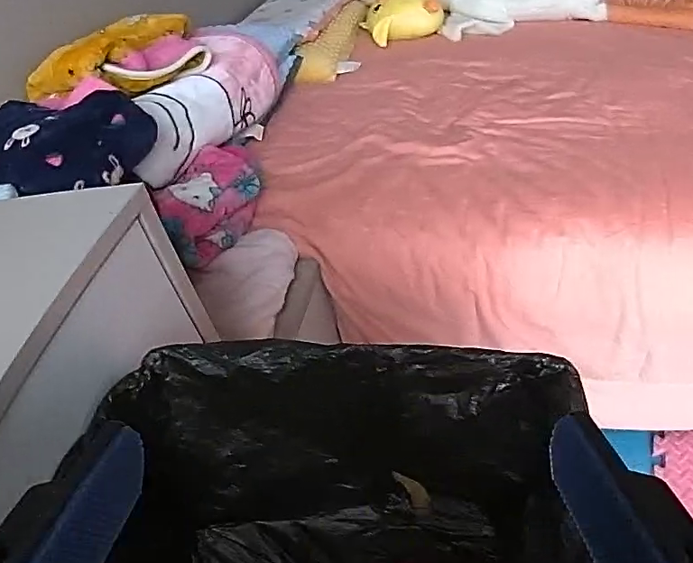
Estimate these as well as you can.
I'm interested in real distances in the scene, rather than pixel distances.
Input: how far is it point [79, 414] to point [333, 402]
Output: about 183mm
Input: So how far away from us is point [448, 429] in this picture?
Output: about 357mm
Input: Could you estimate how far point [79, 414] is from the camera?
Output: about 354mm
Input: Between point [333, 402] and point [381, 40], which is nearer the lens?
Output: point [333, 402]
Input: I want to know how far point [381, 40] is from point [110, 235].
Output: about 1119mm
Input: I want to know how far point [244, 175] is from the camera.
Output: about 819mm
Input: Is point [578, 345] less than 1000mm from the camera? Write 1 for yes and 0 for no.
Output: 1
